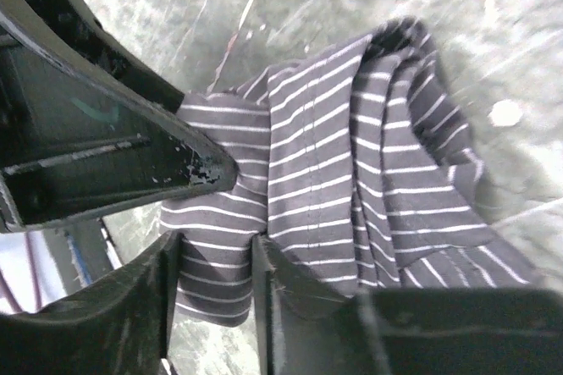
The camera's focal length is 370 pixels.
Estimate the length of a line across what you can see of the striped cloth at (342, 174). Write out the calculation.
Physical size ~ 11.3 cm
Endpoints: (161, 208), (474, 150)
Size in the image = sqrt((474 - 161)**2 + (208 - 150)**2) = 318 px
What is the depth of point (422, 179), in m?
0.103
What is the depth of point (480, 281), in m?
0.099
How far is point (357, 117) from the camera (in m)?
0.110
